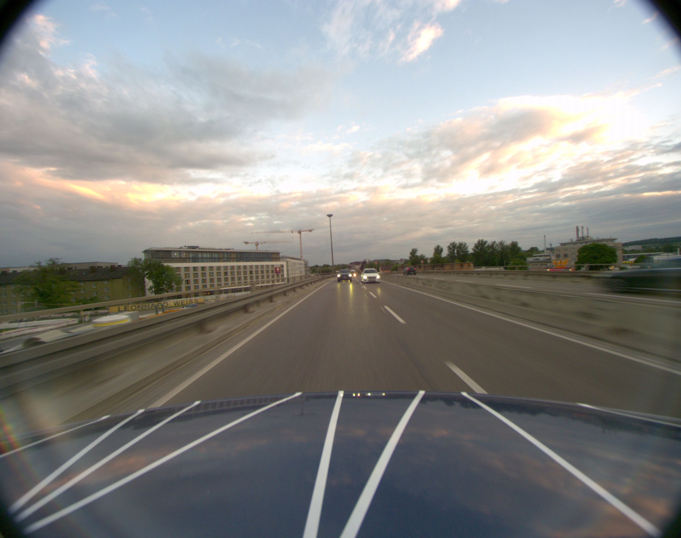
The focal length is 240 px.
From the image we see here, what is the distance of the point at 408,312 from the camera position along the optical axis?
866cm

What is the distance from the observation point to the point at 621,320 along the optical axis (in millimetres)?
4806

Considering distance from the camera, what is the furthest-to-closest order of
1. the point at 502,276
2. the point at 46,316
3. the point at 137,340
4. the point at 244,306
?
the point at 46,316, the point at 502,276, the point at 244,306, the point at 137,340

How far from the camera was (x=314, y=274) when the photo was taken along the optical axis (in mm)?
26324

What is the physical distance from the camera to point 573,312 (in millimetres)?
5876

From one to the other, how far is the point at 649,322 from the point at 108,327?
31245 millimetres

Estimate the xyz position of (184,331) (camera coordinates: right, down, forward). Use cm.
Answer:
(-308, 116, 467)

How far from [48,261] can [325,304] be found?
9937 centimetres

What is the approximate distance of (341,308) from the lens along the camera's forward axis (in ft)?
32.9

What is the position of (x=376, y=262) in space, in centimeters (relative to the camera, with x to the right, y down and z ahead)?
(692, -177, 4847)

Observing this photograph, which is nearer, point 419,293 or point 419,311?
point 419,311

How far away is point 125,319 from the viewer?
2201 cm

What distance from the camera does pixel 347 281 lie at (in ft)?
98.5

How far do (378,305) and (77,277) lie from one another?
101615 millimetres

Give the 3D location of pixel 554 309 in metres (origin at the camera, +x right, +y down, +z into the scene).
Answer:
(5.69, 1.00, 6.39)

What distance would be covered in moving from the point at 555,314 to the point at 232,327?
8613mm

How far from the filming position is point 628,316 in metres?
4.74

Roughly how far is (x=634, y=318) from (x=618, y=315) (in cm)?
27

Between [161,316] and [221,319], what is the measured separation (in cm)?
6414

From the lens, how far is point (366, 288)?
18699mm

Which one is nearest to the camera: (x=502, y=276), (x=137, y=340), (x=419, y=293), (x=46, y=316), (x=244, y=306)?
(x=137, y=340)

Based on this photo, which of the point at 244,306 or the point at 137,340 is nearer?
the point at 137,340

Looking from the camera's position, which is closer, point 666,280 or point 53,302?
point 666,280
